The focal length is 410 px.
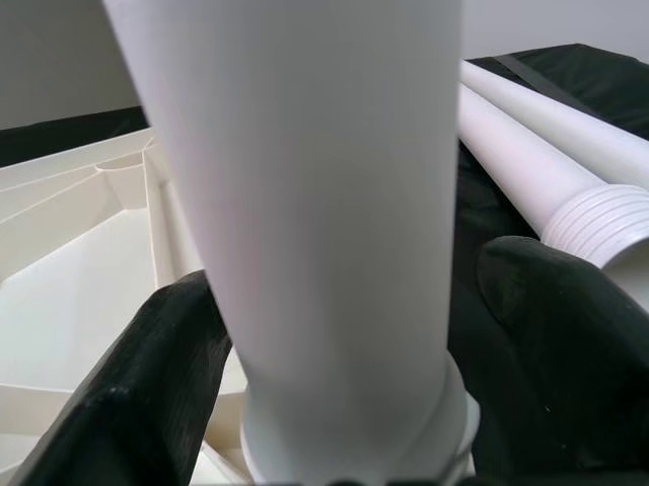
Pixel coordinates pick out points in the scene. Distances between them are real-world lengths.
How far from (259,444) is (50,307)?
0.708 ft

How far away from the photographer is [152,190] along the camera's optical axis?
289mm

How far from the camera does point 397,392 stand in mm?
63

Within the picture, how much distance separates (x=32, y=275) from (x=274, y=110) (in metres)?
0.287

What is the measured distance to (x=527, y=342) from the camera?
7.6 cm

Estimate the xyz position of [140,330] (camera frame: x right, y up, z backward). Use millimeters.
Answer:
(-30, -15, -67)

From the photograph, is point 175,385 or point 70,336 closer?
point 175,385

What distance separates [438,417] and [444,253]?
0.030 meters

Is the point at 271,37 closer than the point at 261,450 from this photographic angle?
Yes

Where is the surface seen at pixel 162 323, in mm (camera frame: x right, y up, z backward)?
(-27, -14, -68)

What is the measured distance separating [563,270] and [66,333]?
23.5cm

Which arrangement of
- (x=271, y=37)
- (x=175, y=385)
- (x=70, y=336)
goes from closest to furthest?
(x=271, y=37), (x=175, y=385), (x=70, y=336)

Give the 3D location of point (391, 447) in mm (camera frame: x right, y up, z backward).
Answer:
(11, -35, -68)

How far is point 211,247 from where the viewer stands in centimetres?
5.9

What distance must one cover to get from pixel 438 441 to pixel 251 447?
3.6 centimetres

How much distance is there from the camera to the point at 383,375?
0.061m

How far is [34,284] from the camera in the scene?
0.841 ft

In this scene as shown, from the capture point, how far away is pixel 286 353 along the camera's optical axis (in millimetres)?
61

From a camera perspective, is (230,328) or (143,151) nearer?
(230,328)

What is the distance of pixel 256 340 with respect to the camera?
6.3 cm

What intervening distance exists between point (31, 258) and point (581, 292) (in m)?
0.316

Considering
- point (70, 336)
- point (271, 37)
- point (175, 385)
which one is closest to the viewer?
point (271, 37)

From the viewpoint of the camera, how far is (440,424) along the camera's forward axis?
7.2 cm
